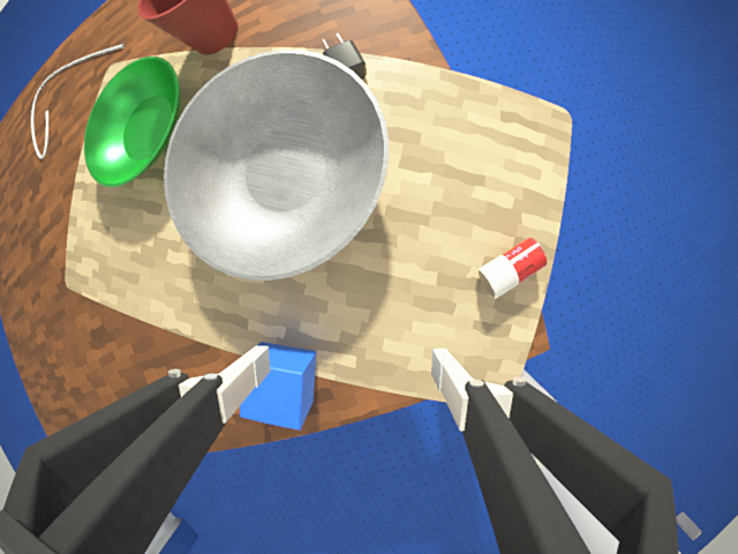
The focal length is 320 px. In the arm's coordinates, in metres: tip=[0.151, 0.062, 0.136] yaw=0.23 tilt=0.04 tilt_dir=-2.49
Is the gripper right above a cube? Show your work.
Cube: pixel (283, 388)
Going straight down, the gripper lands at: (364, 309)
Offset right in the image ≈ -0.055 m
Offset up in the image ≈ -0.049 m
Image right, in the arm's axes = (cos(yaw), sin(yaw)) = (cos(0.23), sin(0.23)) = (0.974, 0.228)
Image up, in the arm's axes = (-sin(yaw), cos(yaw)) = (-0.228, 0.974)
Move = offset right * image right + offset up * image up = -0.055 * (0.974, 0.228) + (-0.049) * (-0.228, 0.974) = (-0.042, -0.060) m
Goal = tip + move = (0.151, 0.062) + (-0.042, -0.060) = (0.109, 0.002) m
Distance to move = sqrt((-0.042)^2 + (-0.060)^2) = 0.073 m
Lined up (within 0.02 m)? 0.073 >= 0.02, so no
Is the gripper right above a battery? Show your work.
Battery: pixel (512, 267)
Going straight down, the gripper lands at: (364, 309)
Offset right in the image ≈ 0.109 m
Offset up in the image ≈ 0.037 m
Image right, in the arm's axes = (cos(yaw), sin(yaw)) = (cos(0.23), sin(0.23)) = (0.974, 0.228)
Image up, in the arm's axes = (-sin(yaw), cos(yaw)) = (-0.228, 0.974)
Move = offset right * image right + offset up * image up = 0.109 * (0.974, 0.228) + 0.037 * (-0.228, 0.974) = (0.098, 0.061) m
Goal = tip + move = (0.151, 0.062) + (0.098, 0.061) = (0.249, 0.123) m
Distance to move = sqrt(0.098^2 + 0.061^2) = 0.115 m
Lined up (within 0.02 m)? 0.115 >= 0.02, so no
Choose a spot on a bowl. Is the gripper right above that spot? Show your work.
Bowl: pixel (276, 164)
Going straight down, the gripper lands at: (364, 309)
Offset right in the image ≈ -0.072 m
Offset up in the image ≈ 0.115 m
Image right, in the arm's axes = (cos(yaw), sin(yaw)) = (cos(0.23), sin(0.23)) = (0.974, 0.228)
Image up, in the arm's axes = (-sin(yaw), cos(yaw)) = (-0.228, 0.974)
Move = offset right * image right + offset up * image up = -0.072 * (0.974, 0.228) + 0.115 * (-0.228, 0.974) = (-0.096, 0.096) m
Goal = tip + move = (0.151, 0.062) + (-0.096, 0.096) = (0.055, 0.158) m
Distance to move = sqrt((-0.096)^2 + 0.096^2) = 0.136 m
Lined up (within 0.02 m)? 0.136 >= 0.02, so no
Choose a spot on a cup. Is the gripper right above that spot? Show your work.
Cup: pixel (193, 22)
Going straight down, the gripper lands at: (364, 309)
Offset right in the image ≈ -0.138 m
Offset up in the image ≈ 0.237 m
Image right, in the arm's axes = (cos(yaw), sin(yaw)) = (cos(0.23), sin(0.23)) = (0.974, 0.228)
Image up, in the arm's axes = (-sin(yaw), cos(yaw)) = (-0.228, 0.974)
Move = offset right * image right + offset up * image up = -0.138 * (0.974, 0.228) + 0.237 * (-0.228, 0.974) = (-0.188, 0.199) m
Goal = tip + move = (0.151, 0.062) + (-0.188, 0.199) = (-0.037, 0.261) m
Distance to move = sqrt((-0.188)^2 + 0.199^2) = 0.274 m
Lined up (within 0.02 m)? 0.274 >= 0.02, so no
